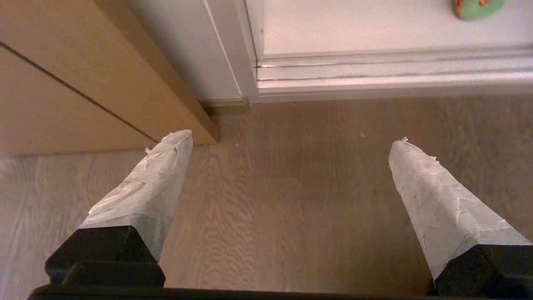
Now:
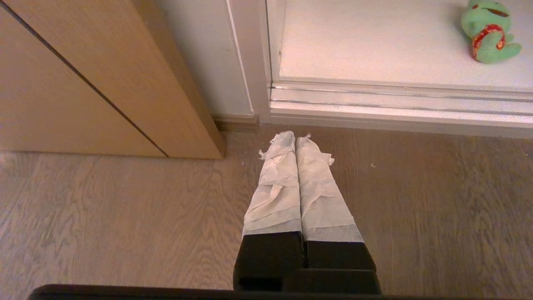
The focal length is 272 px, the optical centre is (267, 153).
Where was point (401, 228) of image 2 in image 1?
[392, 191]
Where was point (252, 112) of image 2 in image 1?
[240, 95]
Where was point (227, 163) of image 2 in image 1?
[222, 147]
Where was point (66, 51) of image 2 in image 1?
[49, 64]
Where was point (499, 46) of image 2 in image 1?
[482, 3]
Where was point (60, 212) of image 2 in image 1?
[68, 210]
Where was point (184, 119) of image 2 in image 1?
[175, 113]
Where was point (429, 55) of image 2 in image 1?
[412, 17]
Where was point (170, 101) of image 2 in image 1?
[158, 98]
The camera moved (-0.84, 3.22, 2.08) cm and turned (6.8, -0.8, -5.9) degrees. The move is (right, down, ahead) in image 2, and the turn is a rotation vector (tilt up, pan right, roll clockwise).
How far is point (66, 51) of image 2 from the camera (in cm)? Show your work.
Same point in image 1: (49, 64)
Lens distortion: small
Without the rotation = (49, 64) rotated by (-6.8, 0.8, 5.9) degrees = (71, 79)
Disparity in y = 79 - 51 = 28 px
Pixels from centre = 79 - 153 = -74 px
Depth = (focal length × move down - pixels from centre × move ahead) / disparity = (272 × 3.22 - (-74) × 2.08) / 28 = (875.84 - (-153.92)) / 28 = 1029.76 / 28 = 36.8 cm
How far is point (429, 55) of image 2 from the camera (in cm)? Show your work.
Same point in image 1: (412, 17)
Lens distortion: small
Without the rotation = (412, 17) rotated by (-6.8, 0.8, 5.9) degrees = (421, 69)
Disparity in y = 69 - 55 = 14 px
Pixels from centre = 69 - 153 = -84 px
Depth = (focal length × move down - pixels from centre × move ahead) / disparity = (272 × 3.22 - (-84) × 2.08) / 14 = (875.84 - (-174.72)) / 14 = 1050.56 / 14 = 75.0 cm
